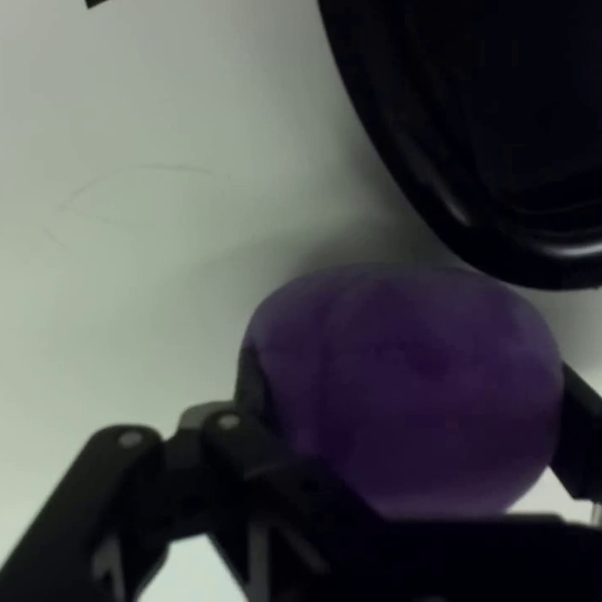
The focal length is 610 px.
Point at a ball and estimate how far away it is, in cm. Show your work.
Pixel: (405, 360)
Edge pixels: (271, 392), (563, 392)
Size in the image = 563 - 271 = 292 px
Physical size ≈ 6.3 cm
Distance = focal length · physical size / size in the image = 610 · 6.3 / 292 = 13.2 cm
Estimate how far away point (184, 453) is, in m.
0.119
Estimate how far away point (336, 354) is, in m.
0.129
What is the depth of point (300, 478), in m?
0.096
